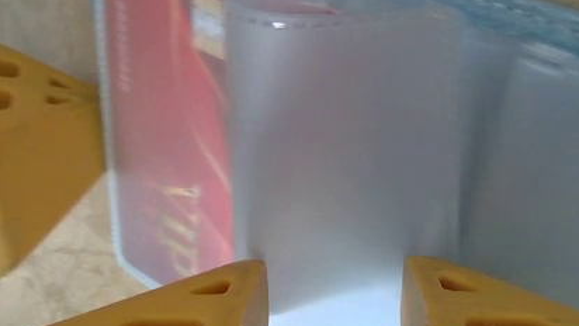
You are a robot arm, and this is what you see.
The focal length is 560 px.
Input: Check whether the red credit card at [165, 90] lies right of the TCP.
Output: nope
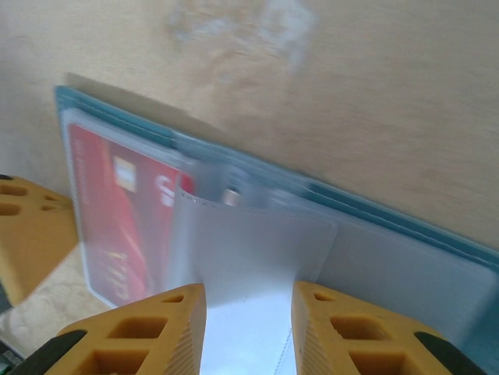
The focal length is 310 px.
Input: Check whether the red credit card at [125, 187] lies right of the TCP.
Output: nope
